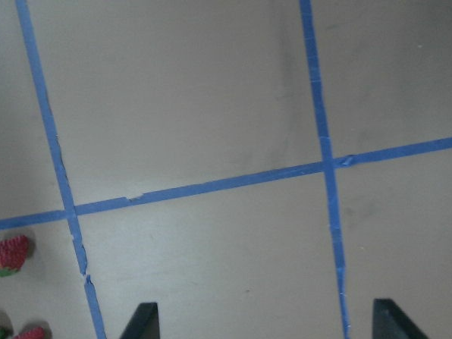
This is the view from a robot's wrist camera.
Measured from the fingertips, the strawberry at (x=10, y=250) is 26 cm away.
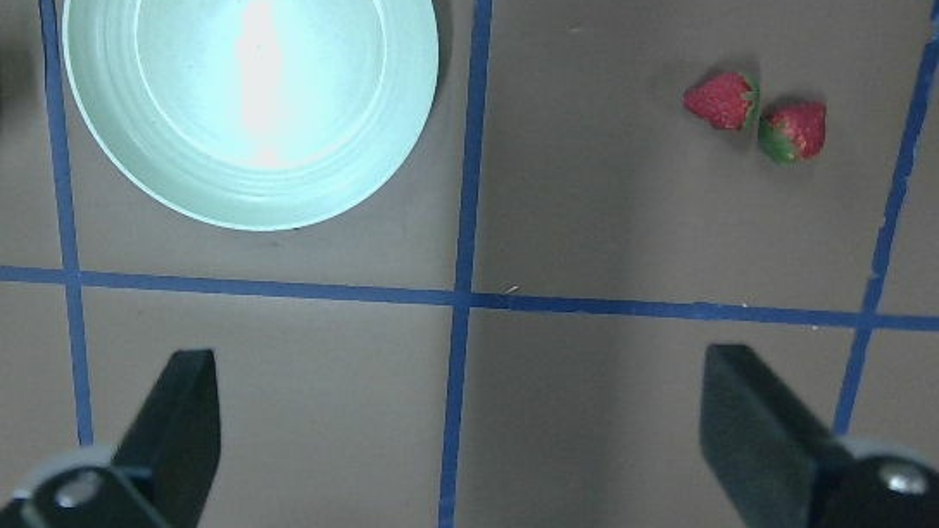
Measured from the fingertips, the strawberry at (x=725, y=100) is 31 cm away.
